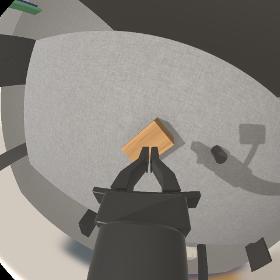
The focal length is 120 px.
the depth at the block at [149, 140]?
Maybe 23.1 cm.

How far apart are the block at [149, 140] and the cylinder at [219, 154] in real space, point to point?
Approximately 14.1 cm.

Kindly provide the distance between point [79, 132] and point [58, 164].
~20.5 cm

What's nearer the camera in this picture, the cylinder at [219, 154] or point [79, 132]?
That's the cylinder at [219, 154].

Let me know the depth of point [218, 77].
I'd estimate 19.4 cm.

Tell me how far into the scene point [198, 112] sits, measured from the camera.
I'd estimate 22.9 cm.

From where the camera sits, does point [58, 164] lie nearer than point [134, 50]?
no

